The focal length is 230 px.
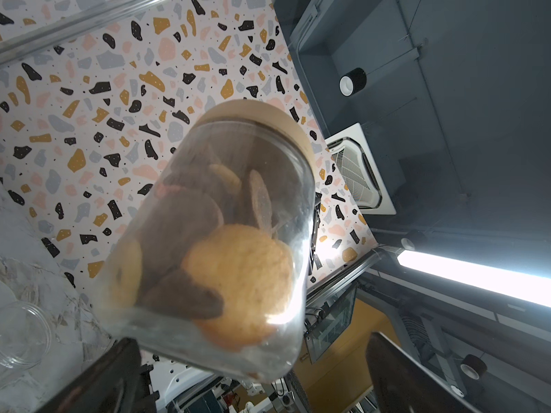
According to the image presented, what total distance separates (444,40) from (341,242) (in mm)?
2301

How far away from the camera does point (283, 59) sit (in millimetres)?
823

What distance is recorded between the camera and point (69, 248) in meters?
0.59

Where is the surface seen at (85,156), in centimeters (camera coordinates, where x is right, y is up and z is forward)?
(-53.7, 13.2, 60.6)

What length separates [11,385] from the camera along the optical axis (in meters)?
0.30

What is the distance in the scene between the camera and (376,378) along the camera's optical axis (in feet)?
0.29

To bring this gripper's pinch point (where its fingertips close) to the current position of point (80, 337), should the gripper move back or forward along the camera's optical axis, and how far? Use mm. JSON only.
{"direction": "forward", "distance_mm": 383}

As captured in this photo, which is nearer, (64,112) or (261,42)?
(64,112)

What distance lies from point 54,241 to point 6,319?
0.30m

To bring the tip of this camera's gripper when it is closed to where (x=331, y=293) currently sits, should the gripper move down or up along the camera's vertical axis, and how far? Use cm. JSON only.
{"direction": "down", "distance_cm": 23.0}

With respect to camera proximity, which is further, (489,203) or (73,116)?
(489,203)

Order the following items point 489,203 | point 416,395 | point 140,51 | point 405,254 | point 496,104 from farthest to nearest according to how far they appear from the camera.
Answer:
1. point 489,203
2. point 496,104
3. point 405,254
4. point 140,51
5. point 416,395

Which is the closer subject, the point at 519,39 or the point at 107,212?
the point at 107,212

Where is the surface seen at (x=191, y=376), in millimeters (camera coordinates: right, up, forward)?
(-161, -304, 417)

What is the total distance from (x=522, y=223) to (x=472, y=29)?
154.2 cm

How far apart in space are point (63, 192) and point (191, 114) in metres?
0.42

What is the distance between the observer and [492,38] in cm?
193.4

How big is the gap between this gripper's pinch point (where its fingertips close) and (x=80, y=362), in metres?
0.59

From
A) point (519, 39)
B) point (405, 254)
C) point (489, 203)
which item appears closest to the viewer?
point (405, 254)

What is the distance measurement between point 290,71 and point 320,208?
467mm

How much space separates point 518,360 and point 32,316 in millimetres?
2250

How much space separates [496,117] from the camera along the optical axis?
2080 millimetres

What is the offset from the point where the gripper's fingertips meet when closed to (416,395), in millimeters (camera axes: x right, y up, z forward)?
(49, 4, -25)

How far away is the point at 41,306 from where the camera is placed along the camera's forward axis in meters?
0.42

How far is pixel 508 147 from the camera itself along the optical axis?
207.6 cm

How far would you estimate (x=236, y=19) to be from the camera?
75.7 cm

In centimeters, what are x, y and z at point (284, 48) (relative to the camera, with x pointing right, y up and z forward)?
(2.7, 50.9, 82.3)
